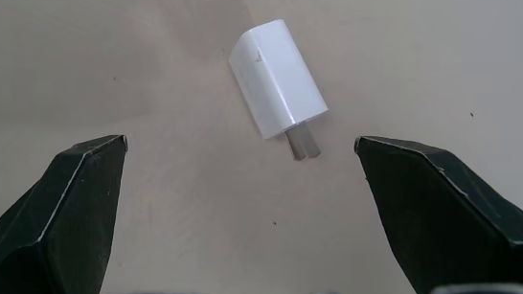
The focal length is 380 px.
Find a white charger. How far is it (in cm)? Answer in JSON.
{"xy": [284, 98], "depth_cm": 16.1}
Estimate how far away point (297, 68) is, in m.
0.166
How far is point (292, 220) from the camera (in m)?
0.179
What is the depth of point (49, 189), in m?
0.066
